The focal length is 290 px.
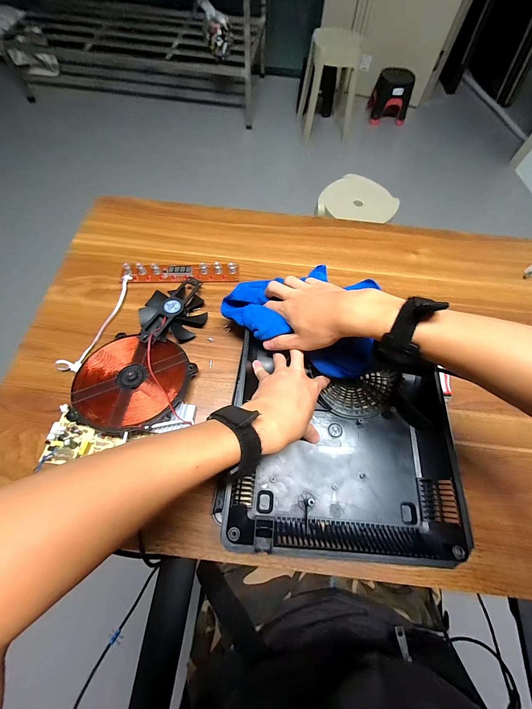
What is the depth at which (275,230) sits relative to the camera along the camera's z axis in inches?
23.08

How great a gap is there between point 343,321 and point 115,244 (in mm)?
461

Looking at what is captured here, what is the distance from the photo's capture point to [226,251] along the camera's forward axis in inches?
22.04

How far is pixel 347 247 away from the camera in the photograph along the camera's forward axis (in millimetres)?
559

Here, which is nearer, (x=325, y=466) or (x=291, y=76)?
(x=325, y=466)

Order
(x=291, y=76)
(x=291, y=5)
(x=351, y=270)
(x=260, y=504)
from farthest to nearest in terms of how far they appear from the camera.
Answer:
(x=291, y=76) → (x=291, y=5) → (x=351, y=270) → (x=260, y=504)

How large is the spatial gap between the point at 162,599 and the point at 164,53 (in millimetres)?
2598

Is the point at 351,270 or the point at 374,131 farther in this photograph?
the point at 374,131

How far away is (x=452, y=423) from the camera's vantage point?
435 mm

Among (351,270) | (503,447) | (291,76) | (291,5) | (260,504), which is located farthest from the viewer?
(291,76)

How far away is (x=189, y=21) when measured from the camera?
183.7 centimetres

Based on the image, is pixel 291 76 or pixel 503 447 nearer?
pixel 503 447

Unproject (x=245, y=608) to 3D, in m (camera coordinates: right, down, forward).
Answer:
(-0.030, 0.367, 0.421)

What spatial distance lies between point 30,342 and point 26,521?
1.254 feet

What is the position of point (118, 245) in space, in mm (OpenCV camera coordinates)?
(-274, -203, 541)

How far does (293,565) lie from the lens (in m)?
0.35

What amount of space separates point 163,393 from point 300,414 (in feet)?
0.66

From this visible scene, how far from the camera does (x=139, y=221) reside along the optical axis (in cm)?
57.4

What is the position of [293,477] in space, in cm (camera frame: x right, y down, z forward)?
(3.6, 15.8, 37.5)

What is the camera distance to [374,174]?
7.074 feet

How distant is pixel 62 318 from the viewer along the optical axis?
472 millimetres

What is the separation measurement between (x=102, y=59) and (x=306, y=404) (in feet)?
9.00

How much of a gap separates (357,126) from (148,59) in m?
1.46
